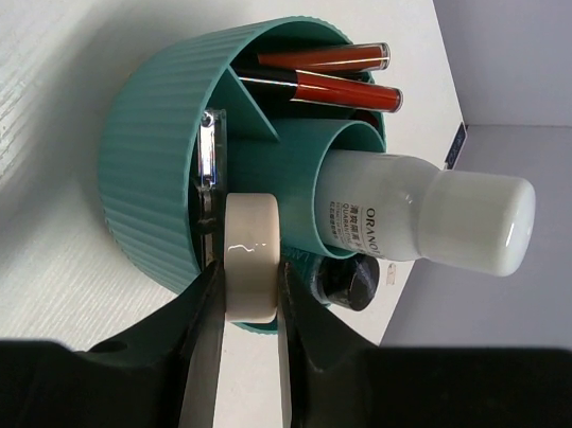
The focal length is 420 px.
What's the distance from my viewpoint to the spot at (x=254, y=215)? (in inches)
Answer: 5.6 in.
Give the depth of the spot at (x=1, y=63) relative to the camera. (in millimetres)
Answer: The depth is 174 mm.
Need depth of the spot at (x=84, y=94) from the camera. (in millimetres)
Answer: Estimated at 203 mm.
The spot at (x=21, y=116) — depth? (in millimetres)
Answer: I'd estimate 183 mm.
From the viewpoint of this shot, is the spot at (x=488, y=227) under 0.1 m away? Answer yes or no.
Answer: No
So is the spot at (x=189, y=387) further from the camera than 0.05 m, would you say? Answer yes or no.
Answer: Yes
